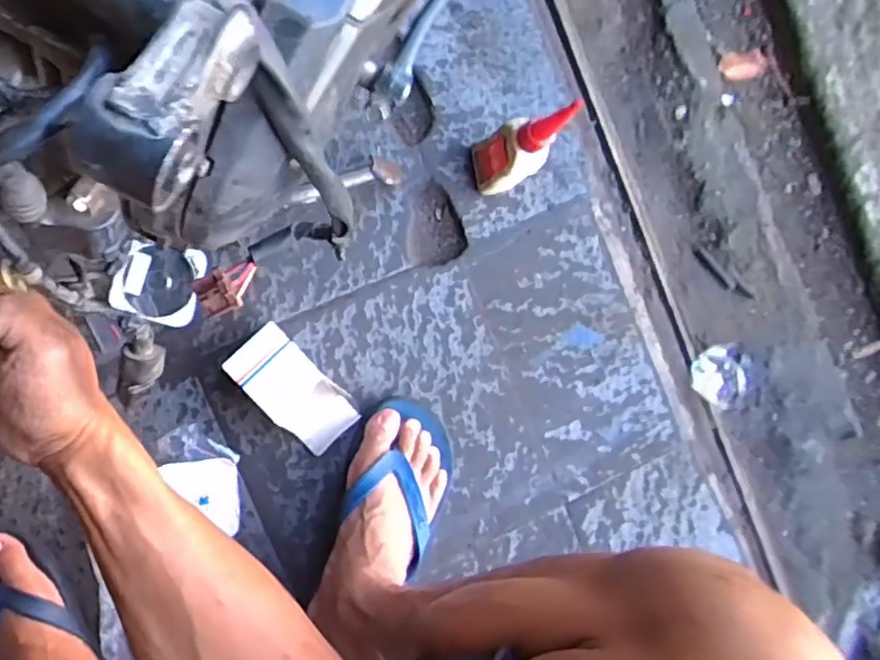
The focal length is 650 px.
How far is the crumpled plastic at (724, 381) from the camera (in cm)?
75.1
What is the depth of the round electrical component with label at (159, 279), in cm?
63.4
